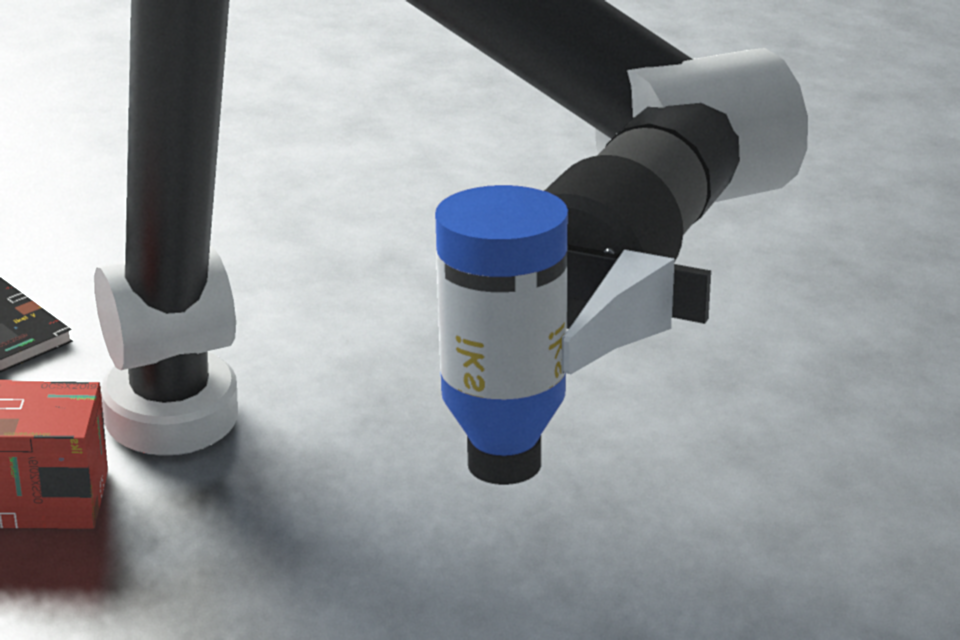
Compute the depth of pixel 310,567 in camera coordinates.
1.038 m
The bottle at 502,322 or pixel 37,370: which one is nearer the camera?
the bottle at 502,322
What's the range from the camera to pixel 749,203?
1.499 m
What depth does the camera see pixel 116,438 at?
1.131 m
